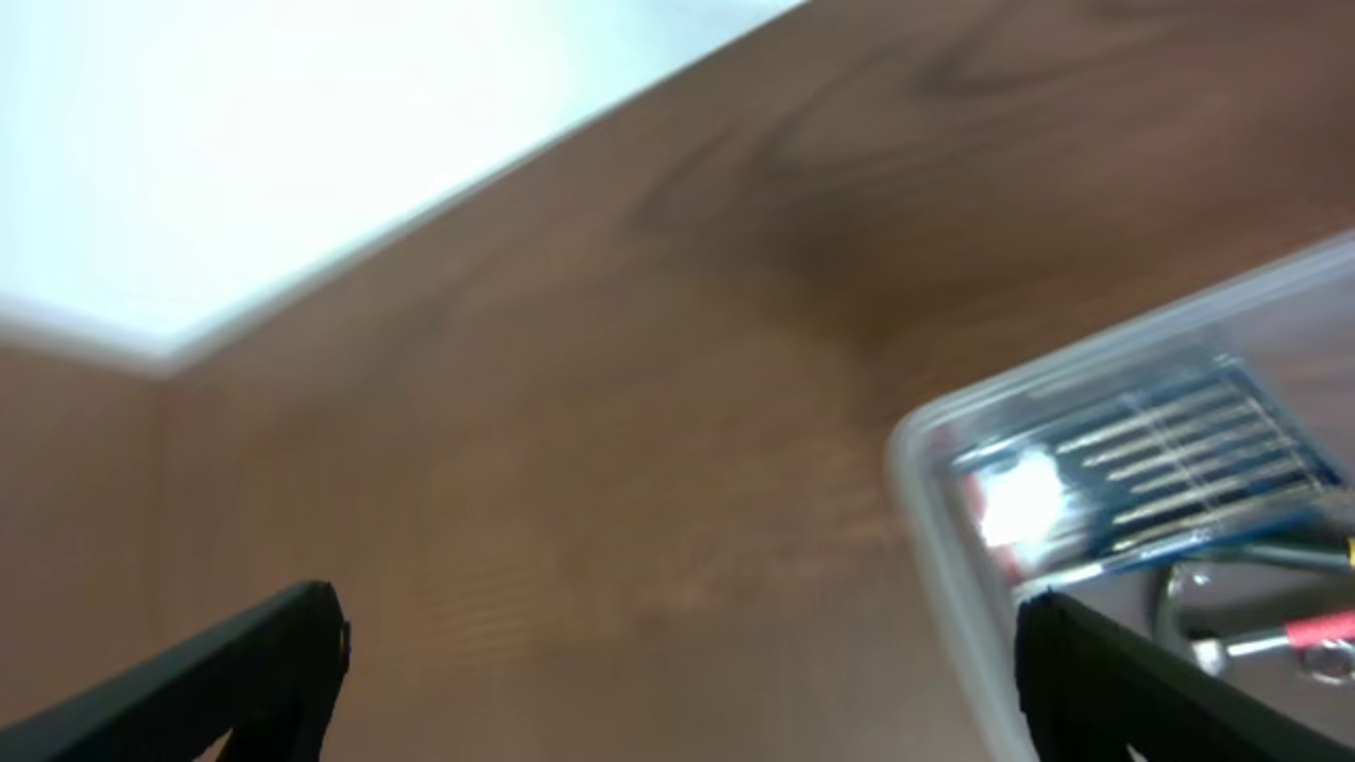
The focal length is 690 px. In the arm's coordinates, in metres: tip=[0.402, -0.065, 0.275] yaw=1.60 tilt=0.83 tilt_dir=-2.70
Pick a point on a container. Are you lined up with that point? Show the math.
Container: pixel (1250, 331)
Spot straight below the gripper: (904, 594)
Error right in the picture ≈ 0.162 m
Error up in the picture ≈ 0.117 m
Picture right, in the arm's axes = (cos(yaw), sin(yaw)) = (cos(1.60), sin(1.60)) = (-0.029, 1.000)
Picture up, in the arm's axes = (-sin(yaw), cos(yaw)) = (-1.000, -0.029)
Move = error right * picture right + error up * picture up = 0.162 * (-0.029, 1.000) + 0.117 * (-1.000, -0.029) = (-0.122, 0.159) m
Goal = tip + move = (0.402, -0.065) + (-0.122, 0.159) = (0.280, 0.094) m
Length of the move = sqrt((-0.122)^2 + 0.159^2) = 0.200 m
Lined up (within 0.02 m)? 0.200 >= 0.02, so no
